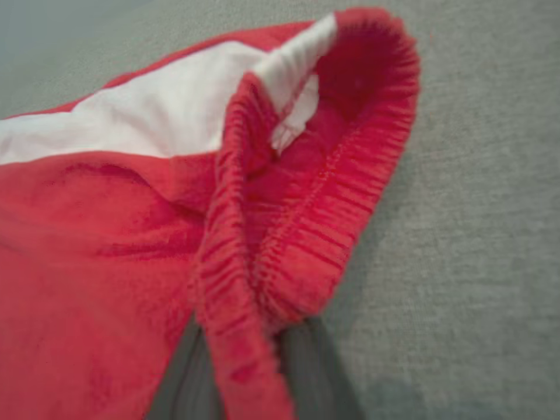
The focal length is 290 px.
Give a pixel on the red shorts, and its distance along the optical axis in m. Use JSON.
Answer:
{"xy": [45, 263], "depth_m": 0.104}

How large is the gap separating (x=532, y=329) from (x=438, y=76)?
8.6 centimetres

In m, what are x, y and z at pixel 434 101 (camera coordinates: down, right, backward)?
(-0.038, 0.053, -0.106)

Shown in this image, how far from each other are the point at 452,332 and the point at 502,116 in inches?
2.72

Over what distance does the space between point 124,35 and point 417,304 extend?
281 mm

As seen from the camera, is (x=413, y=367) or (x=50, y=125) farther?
(x=50, y=125)

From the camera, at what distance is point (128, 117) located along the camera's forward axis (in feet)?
0.35

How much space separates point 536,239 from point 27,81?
1.289ft

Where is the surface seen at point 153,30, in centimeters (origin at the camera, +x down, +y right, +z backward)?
(-14.0, -9.7, -21.0)

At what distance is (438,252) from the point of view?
8.4 cm

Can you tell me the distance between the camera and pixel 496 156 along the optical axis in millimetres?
92

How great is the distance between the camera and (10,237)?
0.11 metres

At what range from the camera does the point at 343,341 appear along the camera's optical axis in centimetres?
8.0

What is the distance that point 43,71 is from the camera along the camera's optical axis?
253 millimetres

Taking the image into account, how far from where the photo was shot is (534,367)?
0.07m

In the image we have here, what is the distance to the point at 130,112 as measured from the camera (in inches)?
4.21

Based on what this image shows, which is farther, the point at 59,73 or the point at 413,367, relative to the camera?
the point at 59,73
